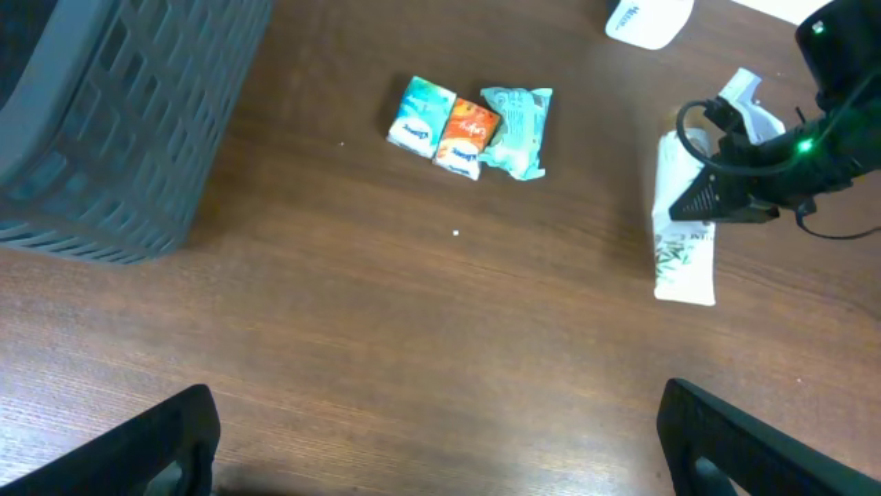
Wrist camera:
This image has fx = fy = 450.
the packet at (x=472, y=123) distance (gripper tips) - 41.0cm
